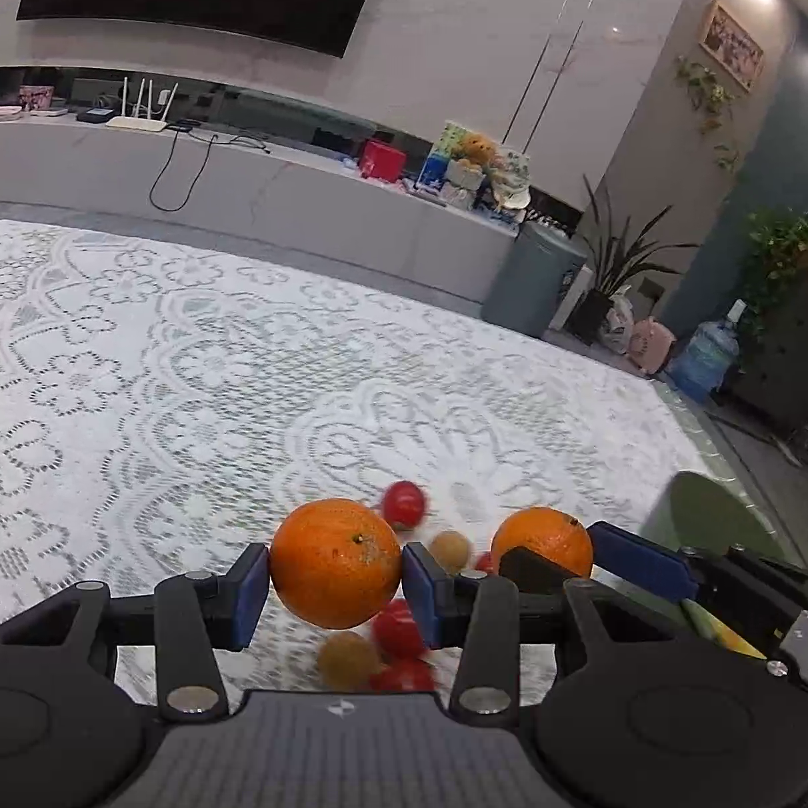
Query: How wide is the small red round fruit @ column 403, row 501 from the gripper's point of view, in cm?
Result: roughly 2.6 cm
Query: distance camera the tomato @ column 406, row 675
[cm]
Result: Depth: 19.8 cm.
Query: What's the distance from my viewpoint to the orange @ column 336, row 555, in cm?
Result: That's 13.5 cm.
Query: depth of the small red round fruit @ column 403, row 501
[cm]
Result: Depth: 28.1 cm.
